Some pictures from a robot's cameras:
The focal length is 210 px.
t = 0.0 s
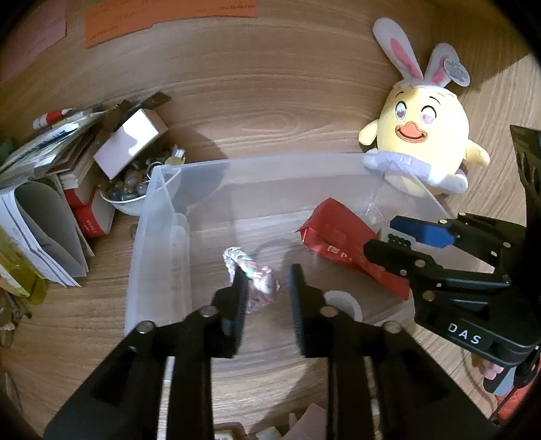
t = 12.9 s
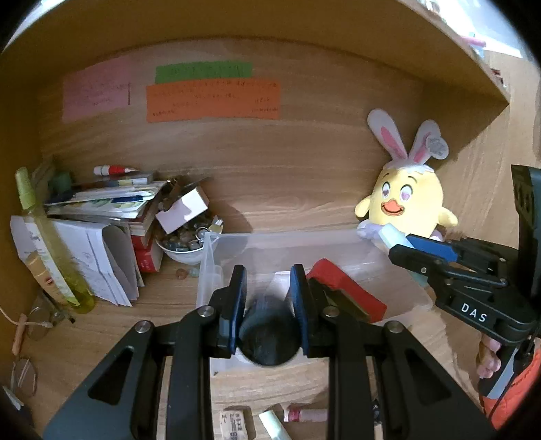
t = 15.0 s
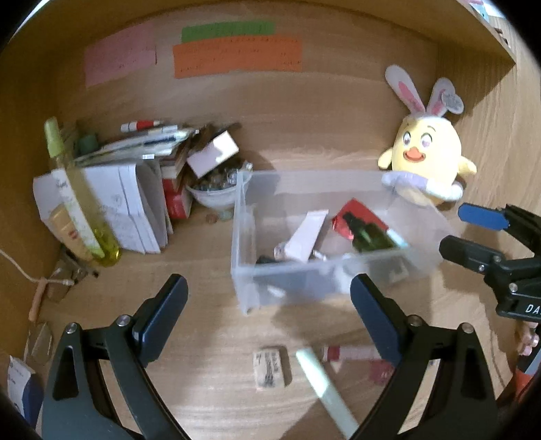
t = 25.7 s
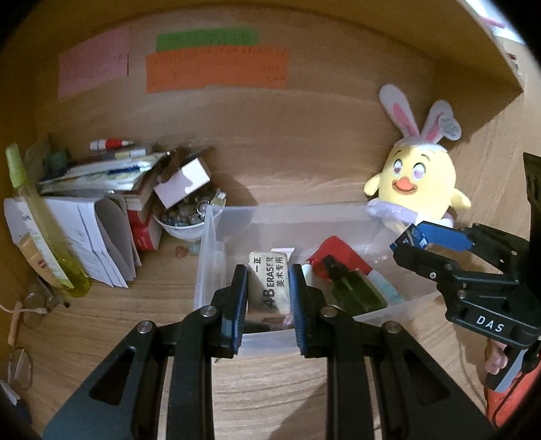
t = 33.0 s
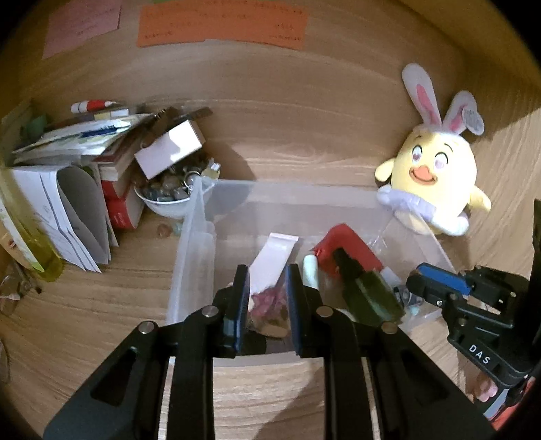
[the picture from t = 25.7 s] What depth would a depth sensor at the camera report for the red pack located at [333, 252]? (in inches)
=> The red pack located at [333, 252] sits about 10.5 in away.
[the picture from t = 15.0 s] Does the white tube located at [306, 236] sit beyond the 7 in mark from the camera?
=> yep
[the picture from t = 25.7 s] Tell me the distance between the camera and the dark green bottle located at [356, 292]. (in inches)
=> That's 7.8 in.
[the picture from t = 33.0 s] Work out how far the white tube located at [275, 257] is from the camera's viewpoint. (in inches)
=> Its depth is about 8.4 in.
